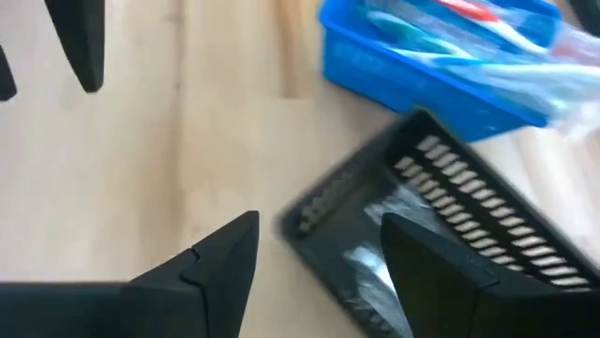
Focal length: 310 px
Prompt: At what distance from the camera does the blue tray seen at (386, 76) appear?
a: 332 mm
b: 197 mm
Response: b: 197 mm

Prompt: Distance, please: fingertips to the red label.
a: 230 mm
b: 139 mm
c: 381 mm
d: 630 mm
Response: a: 230 mm

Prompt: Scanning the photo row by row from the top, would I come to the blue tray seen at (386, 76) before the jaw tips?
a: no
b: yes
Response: b: yes

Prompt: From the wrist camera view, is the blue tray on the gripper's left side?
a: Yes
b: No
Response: b: No

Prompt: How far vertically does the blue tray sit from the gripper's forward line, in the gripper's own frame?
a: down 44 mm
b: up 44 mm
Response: b: up 44 mm

